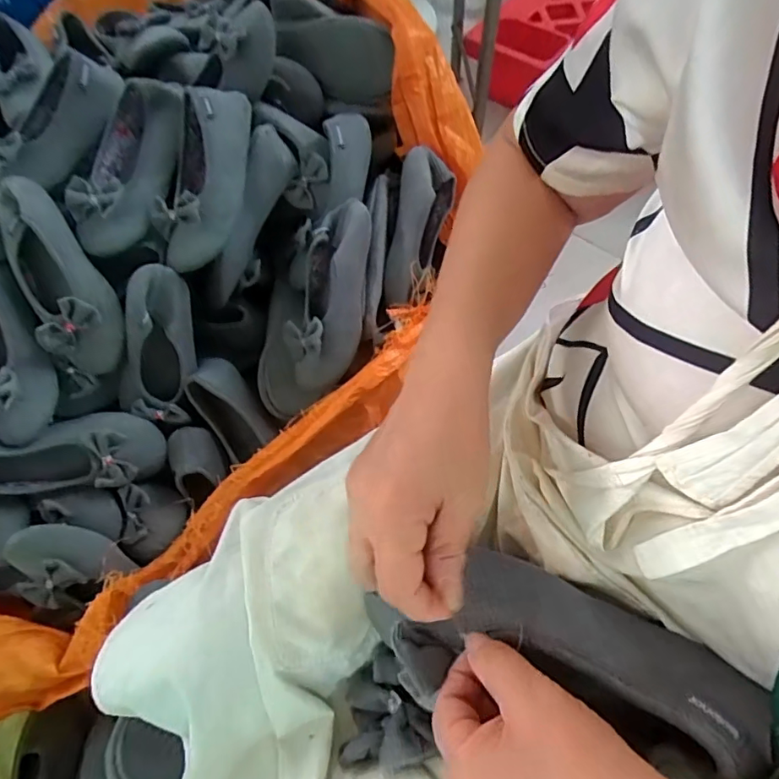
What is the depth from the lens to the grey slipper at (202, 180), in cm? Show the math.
Opposite edges: (228, 91), (182, 273)
Physical size parallel to the image plane ≈ 23.8 cm
Size in the image = √((228 - 182)² + (273 - 91)²) = 188 px
Focal length ≈ 520 px
Distance = focal length × physical size / size in the image = 520 × 23.8 / 188 = 65.8 cm
